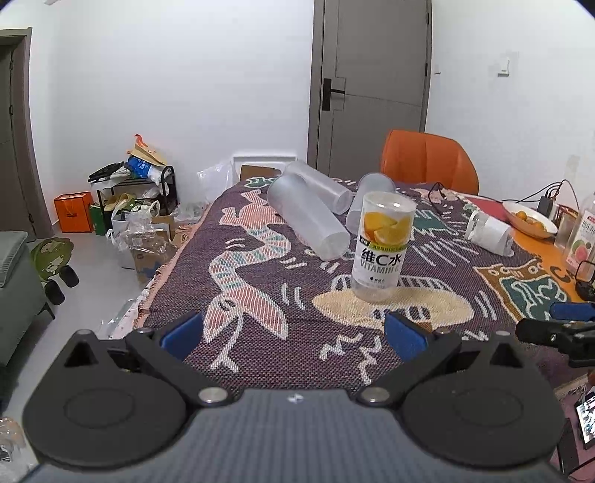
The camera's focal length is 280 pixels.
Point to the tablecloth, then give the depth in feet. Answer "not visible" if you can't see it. (260, 282), 1.2 ft
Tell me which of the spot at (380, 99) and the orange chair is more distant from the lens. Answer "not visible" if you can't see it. the spot at (380, 99)
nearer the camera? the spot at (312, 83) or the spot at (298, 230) the spot at (298, 230)
